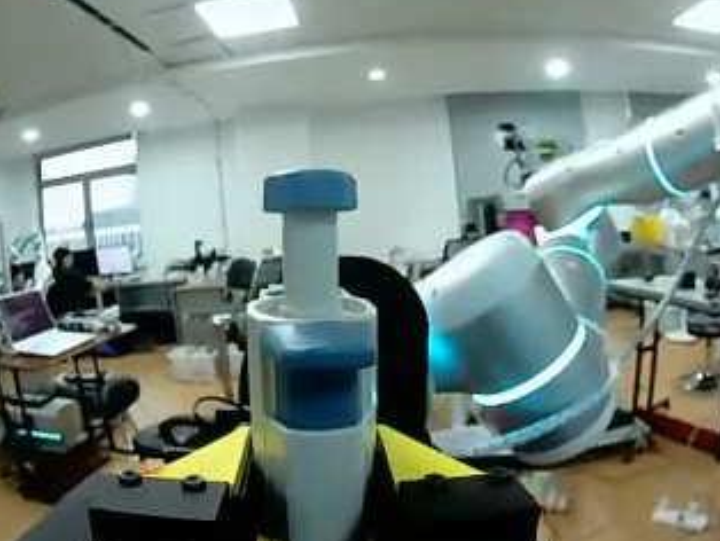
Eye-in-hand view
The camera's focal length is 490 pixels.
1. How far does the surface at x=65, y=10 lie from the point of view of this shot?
roughly 2.21 m
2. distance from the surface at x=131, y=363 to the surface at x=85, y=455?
roughly 2.03 m
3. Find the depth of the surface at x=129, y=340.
roughly 4.90 m
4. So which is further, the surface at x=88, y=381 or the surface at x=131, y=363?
the surface at x=131, y=363
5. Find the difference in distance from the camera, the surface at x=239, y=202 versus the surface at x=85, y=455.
roughly 2.96 m
